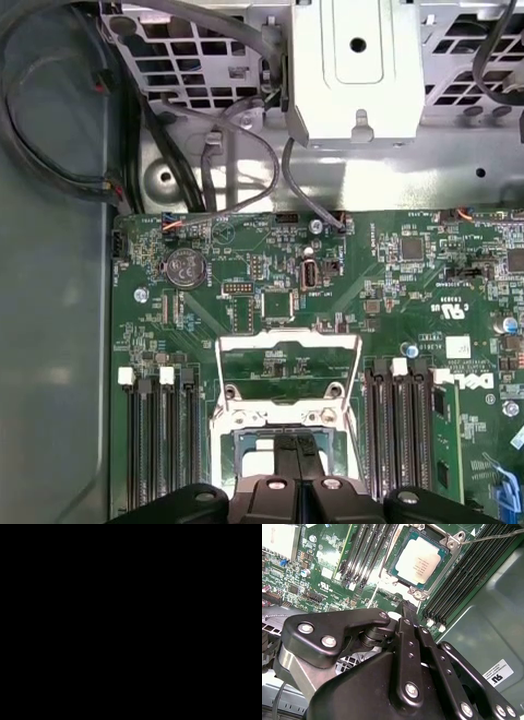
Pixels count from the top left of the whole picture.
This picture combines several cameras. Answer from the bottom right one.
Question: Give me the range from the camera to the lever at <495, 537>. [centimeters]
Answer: 17.3 cm

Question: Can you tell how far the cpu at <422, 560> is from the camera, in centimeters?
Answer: 18.7 cm

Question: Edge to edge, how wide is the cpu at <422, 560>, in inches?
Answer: 1.7 in

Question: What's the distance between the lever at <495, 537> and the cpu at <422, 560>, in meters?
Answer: 0.080 m

